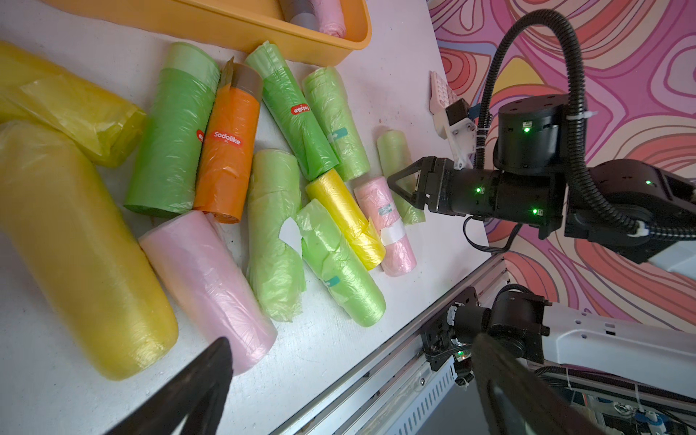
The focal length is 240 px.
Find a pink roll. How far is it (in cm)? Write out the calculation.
Position in the image: (189, 257)
Opposite edges: (167, 222), (257, 362)
Size in the image = √((257 − 167)² + (362 − 222)²) = 166 px
Actual size ≈ 12.6 cm
Depth = focal length × actual size / size in the image = 240 × 12.6 / 166 = 18.2 cm
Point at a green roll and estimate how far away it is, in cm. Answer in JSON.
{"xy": [163, 182], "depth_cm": 19.0}
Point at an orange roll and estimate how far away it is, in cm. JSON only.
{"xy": [230, 133], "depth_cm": 22.6}
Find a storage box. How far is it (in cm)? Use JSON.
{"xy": [235, 24], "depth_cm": 23.2}
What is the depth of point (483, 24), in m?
0.615
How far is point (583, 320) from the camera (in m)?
0.319
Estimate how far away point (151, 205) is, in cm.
18.3
